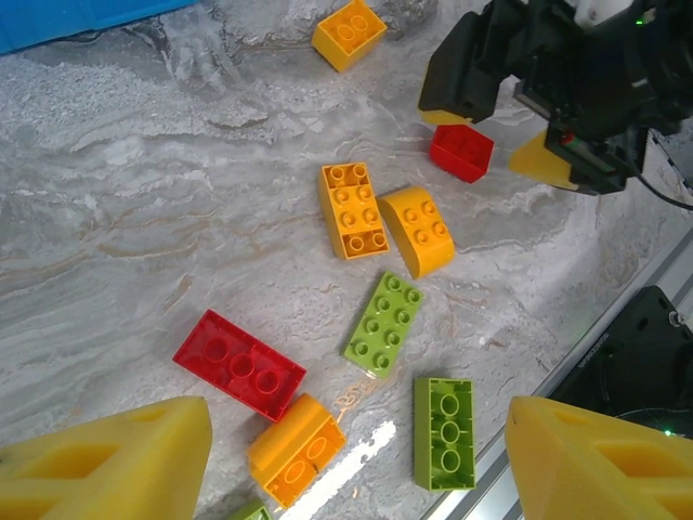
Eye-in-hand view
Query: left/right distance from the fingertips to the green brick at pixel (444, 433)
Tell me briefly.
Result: Something like 5.5 centimetres to the right.
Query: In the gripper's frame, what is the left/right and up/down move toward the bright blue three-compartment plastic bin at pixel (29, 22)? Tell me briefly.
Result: Just 16.8 centimetres to the left and 8.9 centimetres up.
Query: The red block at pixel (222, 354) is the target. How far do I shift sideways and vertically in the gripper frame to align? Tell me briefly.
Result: You'd move 7.2 centimetres to the left and 7.1 centimetres down.
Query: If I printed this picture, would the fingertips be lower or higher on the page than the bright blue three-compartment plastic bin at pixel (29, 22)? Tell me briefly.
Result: The fingertips are lower in the picture.
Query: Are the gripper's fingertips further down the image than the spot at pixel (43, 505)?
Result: No.
